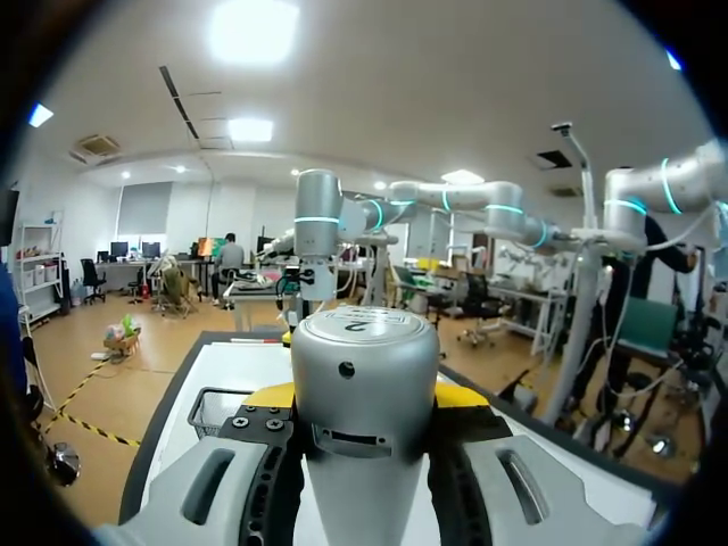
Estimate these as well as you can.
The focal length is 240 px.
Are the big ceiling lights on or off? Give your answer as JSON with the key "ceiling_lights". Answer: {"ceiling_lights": "on"}
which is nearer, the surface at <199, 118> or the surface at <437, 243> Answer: The surface at <199, 118>
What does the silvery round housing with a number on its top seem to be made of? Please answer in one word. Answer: Metal
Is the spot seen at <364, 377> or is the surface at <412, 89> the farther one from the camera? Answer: The surface at <412, 89>
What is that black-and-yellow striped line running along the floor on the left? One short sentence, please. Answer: It is hazard marking tape.
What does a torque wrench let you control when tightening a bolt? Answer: How much torque is applied
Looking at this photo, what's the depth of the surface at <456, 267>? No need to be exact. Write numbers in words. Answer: Four hundred thirty-six centimetres
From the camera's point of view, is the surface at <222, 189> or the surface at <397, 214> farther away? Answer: The surface at <222, 189>
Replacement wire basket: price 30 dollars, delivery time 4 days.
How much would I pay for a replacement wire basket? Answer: 30 dollars
